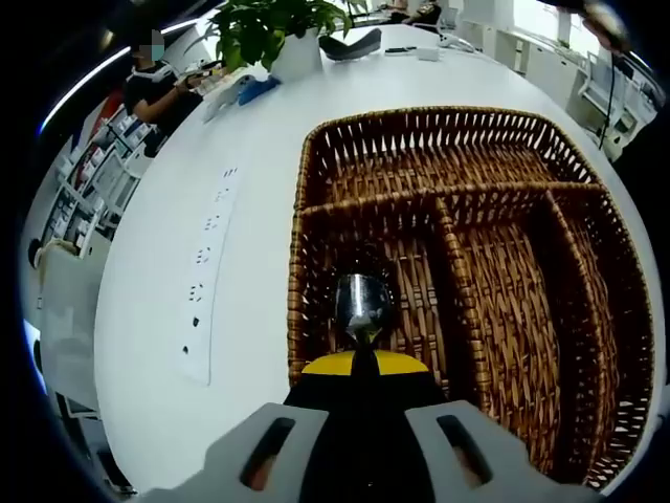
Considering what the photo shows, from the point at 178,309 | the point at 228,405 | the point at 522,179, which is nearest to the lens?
the point at 228,405

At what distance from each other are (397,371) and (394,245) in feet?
0.297

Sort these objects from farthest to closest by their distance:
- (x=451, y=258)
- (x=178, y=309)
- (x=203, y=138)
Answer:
1. (x=203, y=138)
2. (x=178, y=309)
3. (x=451, y=258)

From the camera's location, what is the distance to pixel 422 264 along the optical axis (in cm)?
14.3

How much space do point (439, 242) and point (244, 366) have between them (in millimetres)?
165

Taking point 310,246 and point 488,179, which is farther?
point 488,179

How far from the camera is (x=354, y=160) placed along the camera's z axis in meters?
0.194

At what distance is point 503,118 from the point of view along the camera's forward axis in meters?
0.146

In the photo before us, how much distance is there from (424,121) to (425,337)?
0.570 feet

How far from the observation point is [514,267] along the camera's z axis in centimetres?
12.6

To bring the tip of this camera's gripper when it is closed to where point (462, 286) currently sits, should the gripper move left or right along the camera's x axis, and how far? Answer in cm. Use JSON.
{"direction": "right", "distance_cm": 5.3}

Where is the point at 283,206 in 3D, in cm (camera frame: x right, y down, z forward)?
(-6.9, -4.8, 19.7)

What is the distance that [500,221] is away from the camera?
0.138 meters

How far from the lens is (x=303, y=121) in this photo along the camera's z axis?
0.269 meters

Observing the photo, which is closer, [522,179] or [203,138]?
[522,179]

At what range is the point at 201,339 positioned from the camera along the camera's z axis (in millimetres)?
156

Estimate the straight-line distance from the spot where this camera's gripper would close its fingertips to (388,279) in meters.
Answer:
0.048

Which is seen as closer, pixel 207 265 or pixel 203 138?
pixel 207 265

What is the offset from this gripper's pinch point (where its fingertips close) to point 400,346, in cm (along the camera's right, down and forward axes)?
(2.9, 0.3, 0.1)

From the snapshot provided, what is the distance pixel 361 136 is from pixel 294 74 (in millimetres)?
432

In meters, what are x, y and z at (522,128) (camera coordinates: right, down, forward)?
(0.173, -0.135, 0.150)

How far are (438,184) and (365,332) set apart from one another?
0.130 m

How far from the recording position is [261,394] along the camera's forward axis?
12.9cm

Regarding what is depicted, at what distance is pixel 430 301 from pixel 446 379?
0.051 metres

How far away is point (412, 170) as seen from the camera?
0.179m

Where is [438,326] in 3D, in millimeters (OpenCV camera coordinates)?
(50, 42, 125)

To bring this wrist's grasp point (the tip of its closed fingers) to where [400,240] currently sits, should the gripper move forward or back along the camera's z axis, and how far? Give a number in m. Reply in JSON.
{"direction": "forward", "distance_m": 0.028}
